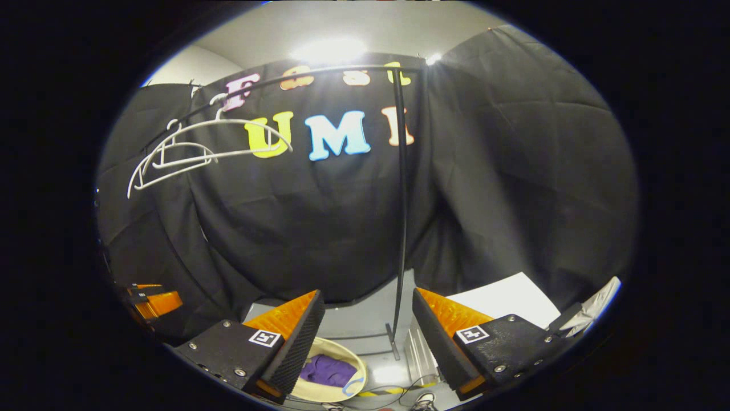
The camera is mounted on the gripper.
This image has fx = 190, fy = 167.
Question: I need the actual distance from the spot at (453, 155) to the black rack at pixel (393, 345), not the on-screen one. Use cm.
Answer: 124.8

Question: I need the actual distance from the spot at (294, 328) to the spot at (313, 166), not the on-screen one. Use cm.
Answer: 98.5

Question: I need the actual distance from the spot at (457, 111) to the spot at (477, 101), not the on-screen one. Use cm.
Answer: 18.9

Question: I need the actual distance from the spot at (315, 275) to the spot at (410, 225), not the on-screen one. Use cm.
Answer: 73.8

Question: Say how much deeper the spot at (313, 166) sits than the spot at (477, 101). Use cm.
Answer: 33.3

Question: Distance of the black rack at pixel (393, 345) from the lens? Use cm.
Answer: 71.3

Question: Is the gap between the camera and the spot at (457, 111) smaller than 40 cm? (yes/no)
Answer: no

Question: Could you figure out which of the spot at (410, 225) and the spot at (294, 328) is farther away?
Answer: spot at (410, 225)

